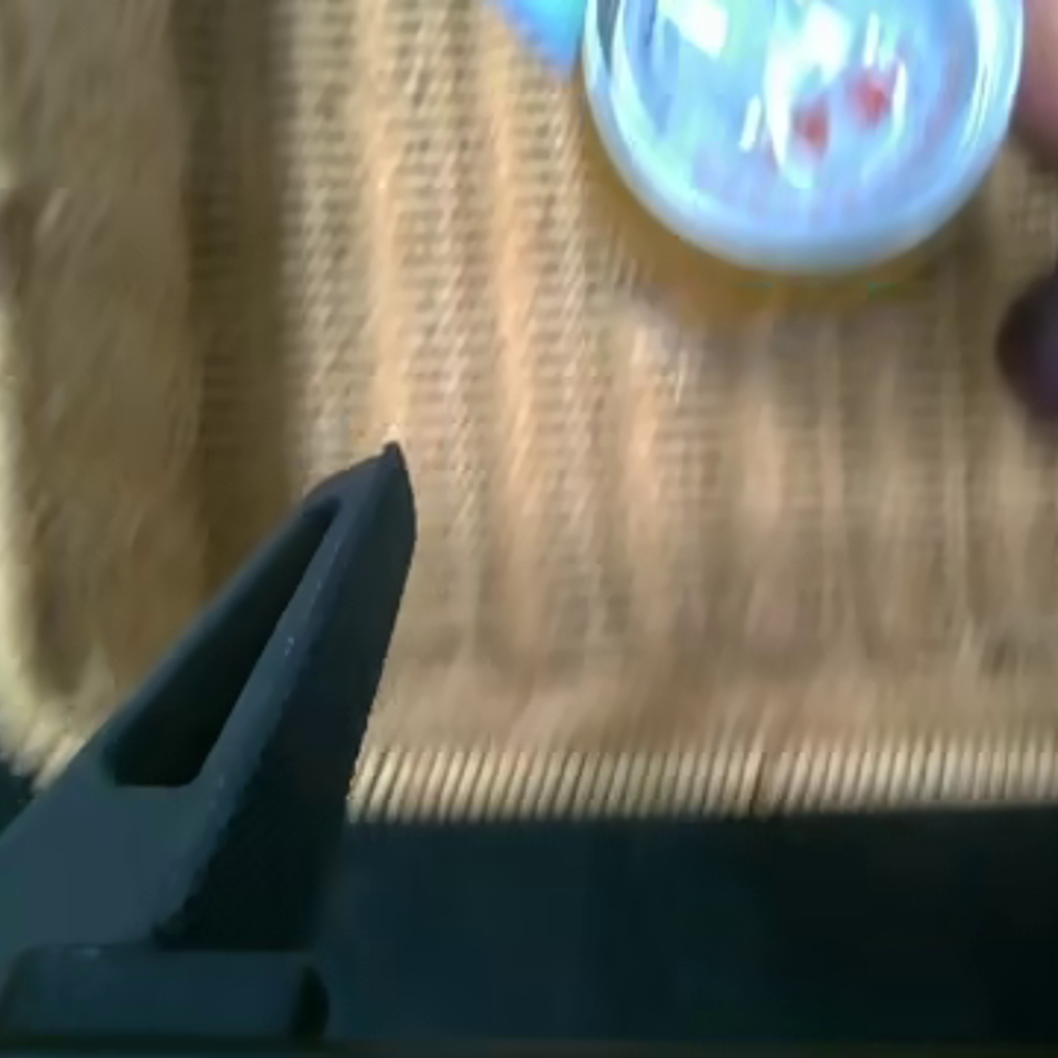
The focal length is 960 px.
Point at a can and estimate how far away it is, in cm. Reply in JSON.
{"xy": [800, 116], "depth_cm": 13.3}
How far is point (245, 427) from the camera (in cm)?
22.5
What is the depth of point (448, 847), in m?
0.237
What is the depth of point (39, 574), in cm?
16.5
